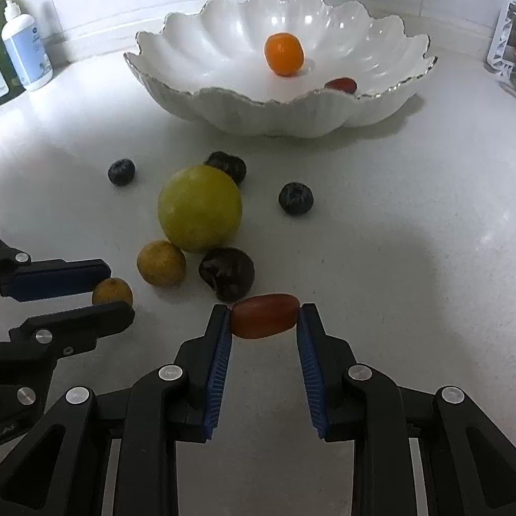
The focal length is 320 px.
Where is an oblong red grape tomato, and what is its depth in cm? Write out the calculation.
Position in the image: (265, 315)
Edges: (263, 295), (268, 336)
Size in the image = √((268 - 263)² + (336 - 295)²) = 41 px
Real size ≈ 1.6 cm
Distance = focal length · real size / size in the image = 320 · 1.6 / 41 = 12.5 cm
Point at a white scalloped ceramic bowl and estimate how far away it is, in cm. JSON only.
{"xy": [382, 31], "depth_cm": 28.2}
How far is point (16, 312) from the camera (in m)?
0.163
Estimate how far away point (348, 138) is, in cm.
24.6
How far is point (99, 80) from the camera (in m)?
0.353
